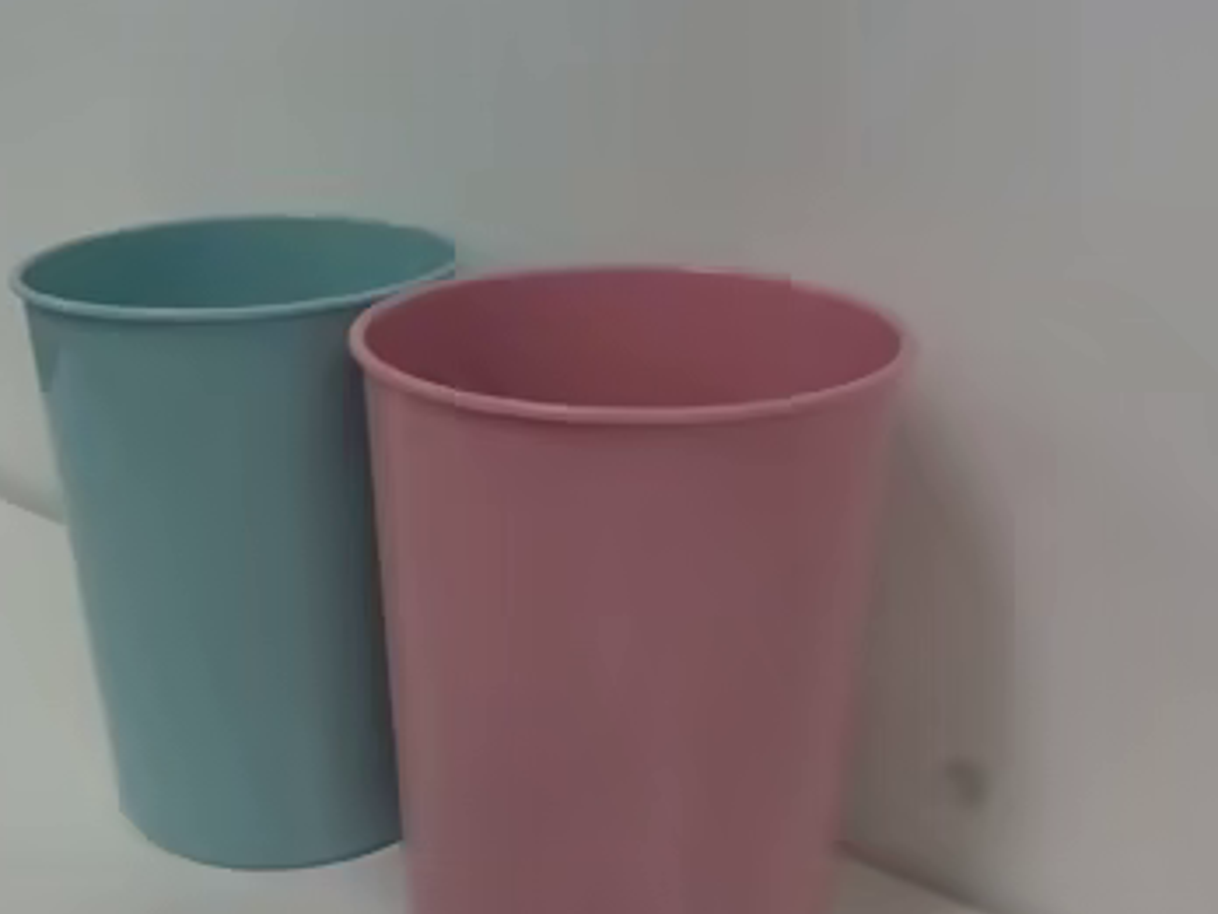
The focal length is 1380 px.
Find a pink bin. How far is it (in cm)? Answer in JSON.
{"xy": [624, 590], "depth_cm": 36.1}
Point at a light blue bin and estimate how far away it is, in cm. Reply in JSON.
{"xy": [204, 425], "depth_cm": 44.7}
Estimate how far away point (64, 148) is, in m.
0.71
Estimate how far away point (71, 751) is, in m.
0.61
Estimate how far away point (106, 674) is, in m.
0.53
